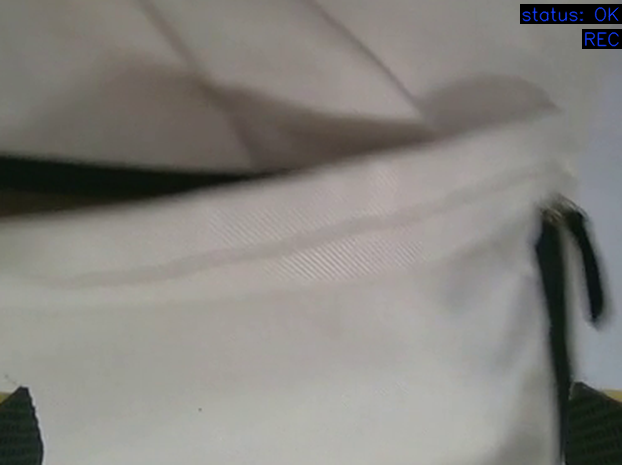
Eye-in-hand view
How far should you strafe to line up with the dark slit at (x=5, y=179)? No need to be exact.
left: 6 cm

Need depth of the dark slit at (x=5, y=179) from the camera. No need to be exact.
13 cm

